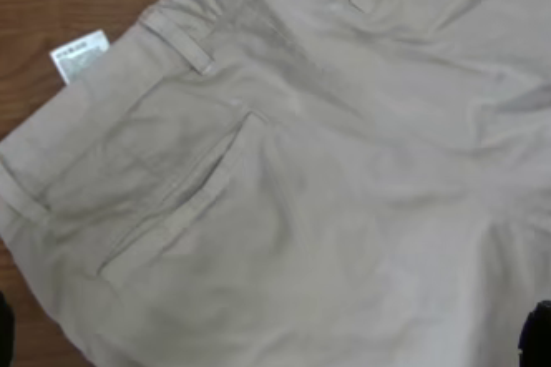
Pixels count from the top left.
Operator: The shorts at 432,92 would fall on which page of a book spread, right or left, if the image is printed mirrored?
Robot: Left.
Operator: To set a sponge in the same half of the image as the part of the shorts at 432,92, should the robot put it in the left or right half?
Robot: Right.
